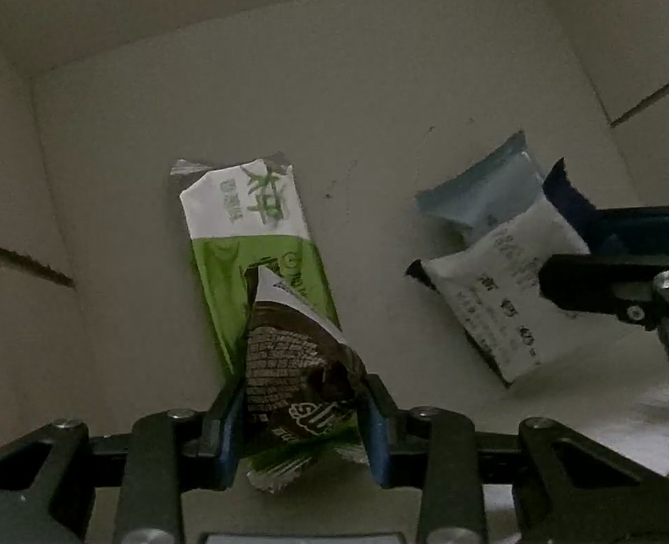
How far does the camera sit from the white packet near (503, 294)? 17.0 cm.
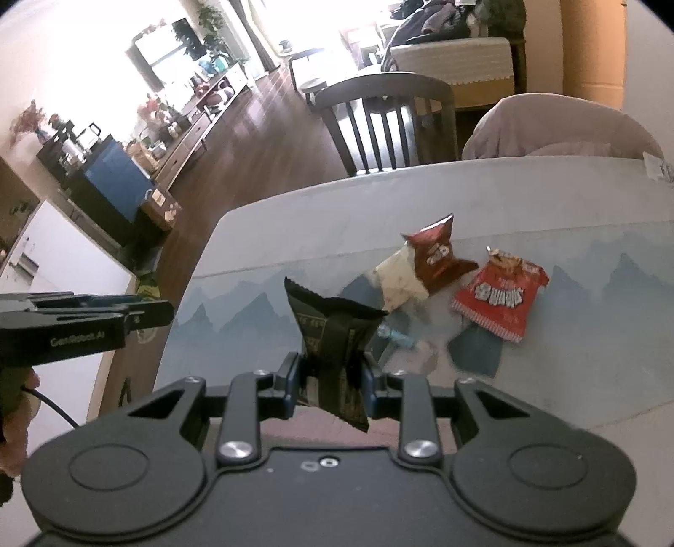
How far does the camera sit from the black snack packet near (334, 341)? 13.0 cm.
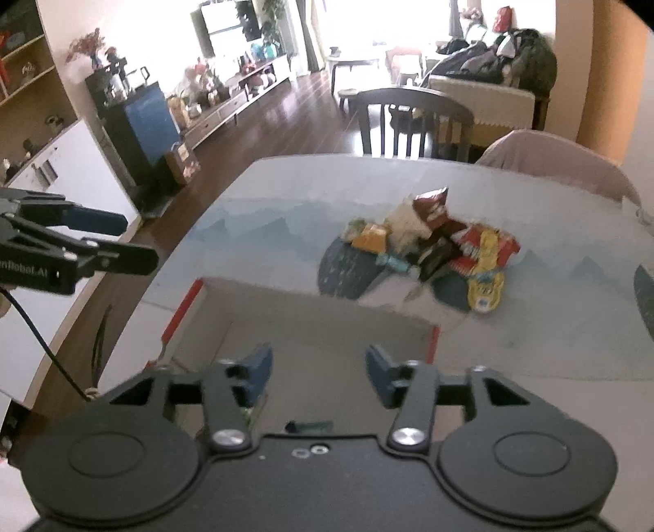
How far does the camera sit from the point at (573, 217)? 44.9 cm.
